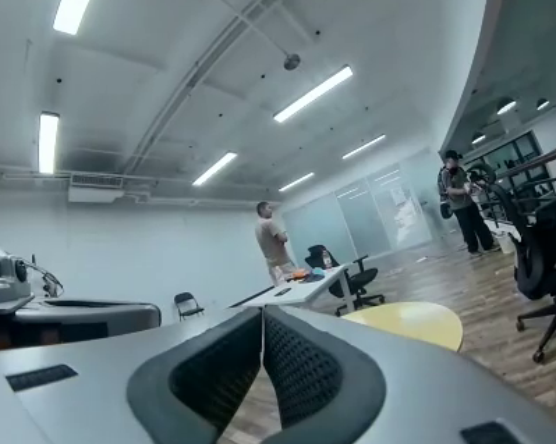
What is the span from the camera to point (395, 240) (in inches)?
221.87

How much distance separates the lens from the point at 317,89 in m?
2.38

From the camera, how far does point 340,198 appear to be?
6.44 metres

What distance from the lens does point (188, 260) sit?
470.3 cm

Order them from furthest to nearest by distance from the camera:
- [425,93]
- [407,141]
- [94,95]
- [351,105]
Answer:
[407,141]
[351,105]
[425,93]
[94,95]

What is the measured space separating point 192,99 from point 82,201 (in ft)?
9.21

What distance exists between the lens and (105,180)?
119.09 inches

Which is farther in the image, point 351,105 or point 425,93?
point 351,105

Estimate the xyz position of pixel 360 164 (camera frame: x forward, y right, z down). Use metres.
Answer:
(6.048, 2.515, -1.701)

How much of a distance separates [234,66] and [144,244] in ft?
12.62

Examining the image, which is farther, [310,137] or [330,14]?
[310,137]

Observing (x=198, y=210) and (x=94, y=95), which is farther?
(x=198, y=210)

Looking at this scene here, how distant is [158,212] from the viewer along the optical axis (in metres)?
4.45

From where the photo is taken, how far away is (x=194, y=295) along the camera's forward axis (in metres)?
4.52

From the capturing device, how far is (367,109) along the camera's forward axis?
4.78 metres

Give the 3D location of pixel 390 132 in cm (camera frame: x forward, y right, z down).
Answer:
(540.6, 330.7, -251.7)

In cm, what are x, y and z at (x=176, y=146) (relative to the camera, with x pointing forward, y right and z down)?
(387.1, -209.4, -153.3)

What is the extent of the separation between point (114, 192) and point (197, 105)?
2.22 m

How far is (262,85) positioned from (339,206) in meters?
4.41

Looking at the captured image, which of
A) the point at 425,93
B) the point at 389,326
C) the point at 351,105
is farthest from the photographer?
the point at 351,105

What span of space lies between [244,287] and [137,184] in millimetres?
3764

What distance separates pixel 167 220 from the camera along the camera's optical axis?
4.58m

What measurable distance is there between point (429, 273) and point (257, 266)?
4.51 metres
